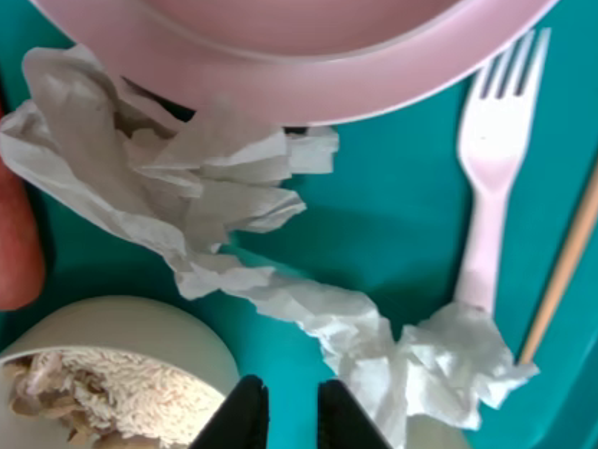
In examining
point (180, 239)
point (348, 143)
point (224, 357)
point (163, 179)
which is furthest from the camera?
point (224, 357)

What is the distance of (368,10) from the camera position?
0.14m

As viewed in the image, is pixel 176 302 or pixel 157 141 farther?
pixel 176 302

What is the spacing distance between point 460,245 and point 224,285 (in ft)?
0.33

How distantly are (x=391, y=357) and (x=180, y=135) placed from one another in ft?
0.34

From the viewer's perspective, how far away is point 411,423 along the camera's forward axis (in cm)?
21.5

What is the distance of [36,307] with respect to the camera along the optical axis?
198mm

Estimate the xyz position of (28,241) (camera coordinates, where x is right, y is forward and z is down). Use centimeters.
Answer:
(-9.7, 16.5, 0.6)

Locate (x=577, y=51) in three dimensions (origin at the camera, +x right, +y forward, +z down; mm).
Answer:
(95, 161, -59)

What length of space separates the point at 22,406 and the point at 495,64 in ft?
0.77

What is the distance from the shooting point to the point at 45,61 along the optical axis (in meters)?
0.12

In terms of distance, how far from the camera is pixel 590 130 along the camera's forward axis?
0.17 meters

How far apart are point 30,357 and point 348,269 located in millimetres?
138

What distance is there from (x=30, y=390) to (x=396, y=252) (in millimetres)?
163

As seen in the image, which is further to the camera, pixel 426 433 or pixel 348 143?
pixel 426 433

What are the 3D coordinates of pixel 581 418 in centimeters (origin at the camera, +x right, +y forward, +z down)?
(14.8, 24.2, 10.1)

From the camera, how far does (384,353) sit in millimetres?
163

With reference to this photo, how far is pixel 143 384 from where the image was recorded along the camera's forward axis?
19.4cm

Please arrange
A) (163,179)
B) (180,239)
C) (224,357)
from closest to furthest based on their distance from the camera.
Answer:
(163,179) → (180,239) → (224,357)

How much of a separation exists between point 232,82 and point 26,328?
0.477 feet

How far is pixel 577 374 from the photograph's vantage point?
0.24 meters

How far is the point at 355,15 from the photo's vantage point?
0.472 feet

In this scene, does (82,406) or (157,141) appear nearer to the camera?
(157,141)
